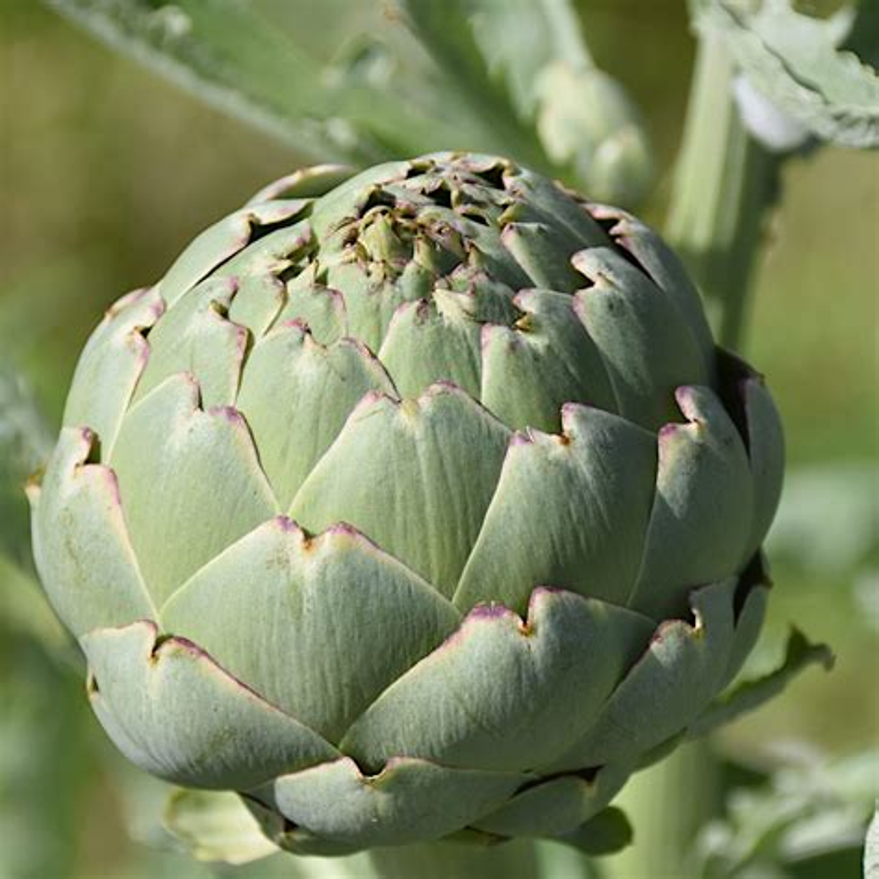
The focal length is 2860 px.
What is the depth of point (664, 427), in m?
0.387
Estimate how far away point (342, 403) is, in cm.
37.8
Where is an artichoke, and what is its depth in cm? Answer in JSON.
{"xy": [408, 505], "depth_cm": 37.4}
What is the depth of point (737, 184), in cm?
48.6
